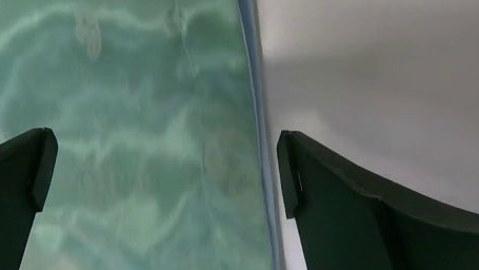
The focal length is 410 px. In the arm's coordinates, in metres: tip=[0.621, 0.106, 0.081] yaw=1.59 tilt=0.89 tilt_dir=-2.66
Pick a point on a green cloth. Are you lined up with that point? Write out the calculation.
Green cloth: at (91, 25)
Spot straight below the gripper: (220, 118)
Error right in the image ≈ -0.076 m
Error up in the image ≈ 0.043 m
Image right, in the arm's axes = (cos(yaw), sin(yaw)) = (cos(1.59), sin(1.59)) = (-0.019, 1.000)
Image up, in the arm's axes = (-sin(yaw), cos(yaw)) = (-1.000, -0.019)
Move = error right × image right + error up × image up = -0.076 × (-0.019, 1.000) + 0.043 × (-1.000, -0.019) = (-0.042, -0.077) m
Goal = tip + move = (0.621, 0.106) + (-0.042, -0.077) = (0.579, 0.029) m
Length of the move = √((-0.042)² + (-0.077)²) = 0.088 m
Lined up (within 0.02 m)? 0.088 ≥ 0.02, so no
